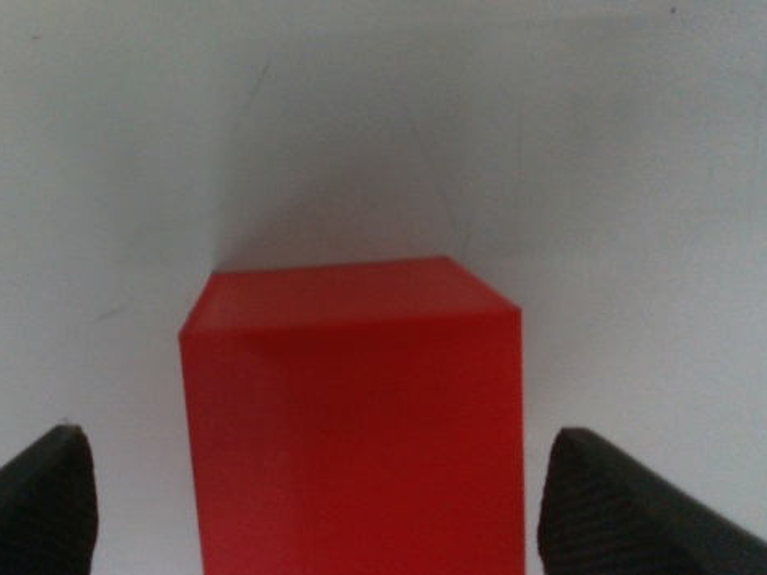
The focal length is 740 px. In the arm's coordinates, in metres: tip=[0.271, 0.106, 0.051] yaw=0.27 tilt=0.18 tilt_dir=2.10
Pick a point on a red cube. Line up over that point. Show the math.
Red cube: pixel (350, 414)
Going straight down, the gripper lands at: (318, 488)
Offset right in the image: about 0.005 m
Offset up in the image: about 0.013 m
Image right, in the arm's axes = (cos(yaw), sin(yaw)) = (cos(0.27), sin(0.27)) = (0.964, 0.267)
Image up, in the arm's axes = (-sin(yaw), cos(yaw)) = (-0.267, 0.964)
Move = offset right * image right + offset up * image up = 0.005 * (0.964, 0.267) + 0.013 * (-0.267, 0.964) = (0.001, 0.014) m
Target = tip + move = (0.271, 0.106) + (0.001, 0.014) = (0.272, 0.120) m
Length of the move = sqrt(0.001^2 + 0.014^2) = 0.014 m
Lined up before the move (within 0.02 m)? 0.014 < 0.02, so yes
